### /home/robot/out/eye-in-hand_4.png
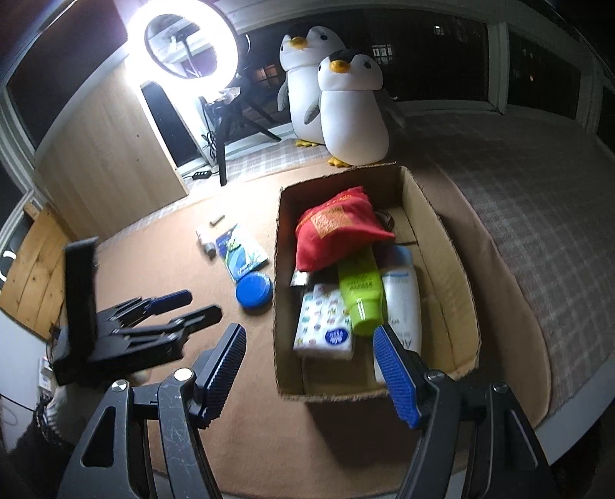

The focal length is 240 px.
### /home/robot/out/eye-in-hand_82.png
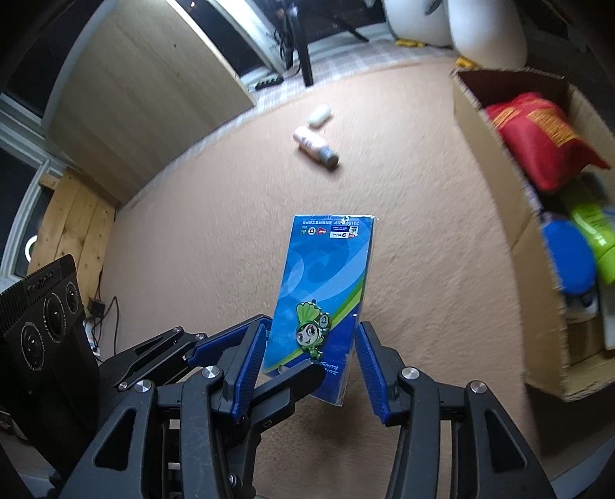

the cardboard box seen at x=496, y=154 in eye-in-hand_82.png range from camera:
0.11m
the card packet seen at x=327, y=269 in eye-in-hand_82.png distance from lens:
0.13m
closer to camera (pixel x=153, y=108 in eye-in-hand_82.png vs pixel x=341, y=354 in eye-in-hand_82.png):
pixel x=341, y=354 in eye-in-hand_82.png
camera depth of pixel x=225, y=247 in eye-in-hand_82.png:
0.27m
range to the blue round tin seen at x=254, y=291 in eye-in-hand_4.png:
0.29m
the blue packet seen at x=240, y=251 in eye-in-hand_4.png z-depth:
0.35m
